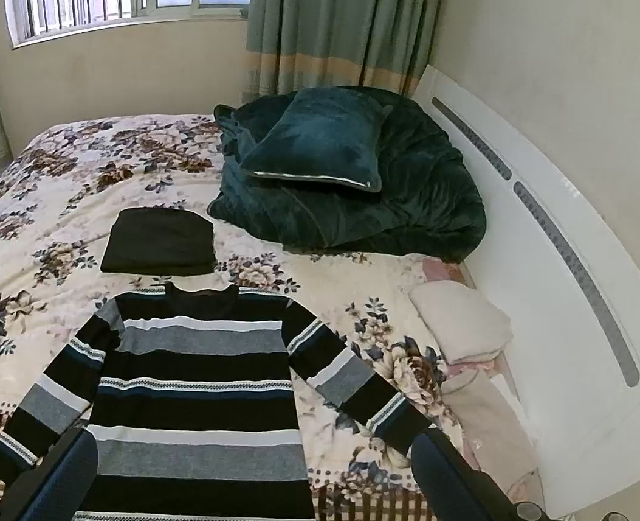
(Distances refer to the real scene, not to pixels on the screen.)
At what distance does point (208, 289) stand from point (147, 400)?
0.335 m

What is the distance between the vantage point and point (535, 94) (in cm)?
93.0

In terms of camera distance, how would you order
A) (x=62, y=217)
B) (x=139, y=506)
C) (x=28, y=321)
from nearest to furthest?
(x=139, y=506)
(x=28, y=321)
(x=62, y=217)

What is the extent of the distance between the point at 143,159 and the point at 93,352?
875mm

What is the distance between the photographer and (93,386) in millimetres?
633

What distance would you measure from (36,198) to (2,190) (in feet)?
0.827

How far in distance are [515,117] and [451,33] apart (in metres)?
0.685

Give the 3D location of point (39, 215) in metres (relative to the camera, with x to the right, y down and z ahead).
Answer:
(-0.923, -0.195, 0.994)

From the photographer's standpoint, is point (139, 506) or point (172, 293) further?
point (172, 293)

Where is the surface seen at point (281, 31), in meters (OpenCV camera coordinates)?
(-0.129, -1.087, 1.525)

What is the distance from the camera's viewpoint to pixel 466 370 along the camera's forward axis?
0.835 meters

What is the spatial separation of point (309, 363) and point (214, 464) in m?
0.305

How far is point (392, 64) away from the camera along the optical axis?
1.669m

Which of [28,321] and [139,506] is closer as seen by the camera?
[139,506]

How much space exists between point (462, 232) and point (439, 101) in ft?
2.338

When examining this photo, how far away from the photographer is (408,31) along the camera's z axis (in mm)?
1546

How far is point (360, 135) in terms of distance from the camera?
113.9 centimetres

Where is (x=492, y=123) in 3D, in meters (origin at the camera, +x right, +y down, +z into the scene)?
(0.606, -0.486, 1.136)

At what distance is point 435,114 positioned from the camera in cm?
152.3

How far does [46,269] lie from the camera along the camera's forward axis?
83.4cm

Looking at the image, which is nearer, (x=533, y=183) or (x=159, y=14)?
(x=533, y=183)

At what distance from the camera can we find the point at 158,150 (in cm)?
134.9

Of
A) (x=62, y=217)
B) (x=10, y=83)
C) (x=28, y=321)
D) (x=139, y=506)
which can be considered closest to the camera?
(x=139, y=506)
